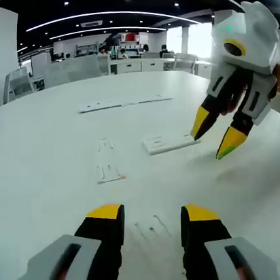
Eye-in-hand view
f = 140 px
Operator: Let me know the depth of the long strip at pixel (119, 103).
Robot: 42.8 cm.
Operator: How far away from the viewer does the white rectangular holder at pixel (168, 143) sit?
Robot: Estimated at 25.3 cm.
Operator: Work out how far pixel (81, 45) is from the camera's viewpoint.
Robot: Close to 537.7 cm.
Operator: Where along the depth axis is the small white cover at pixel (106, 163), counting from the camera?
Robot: Looks like 21.7 cm.
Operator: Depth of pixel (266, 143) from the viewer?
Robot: I'd estimate 23.5 cm.
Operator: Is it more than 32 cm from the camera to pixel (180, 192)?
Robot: no
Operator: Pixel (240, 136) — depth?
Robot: I'd say 14.1 cm.
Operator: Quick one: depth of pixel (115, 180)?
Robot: I'd estimate 18.9 cm.
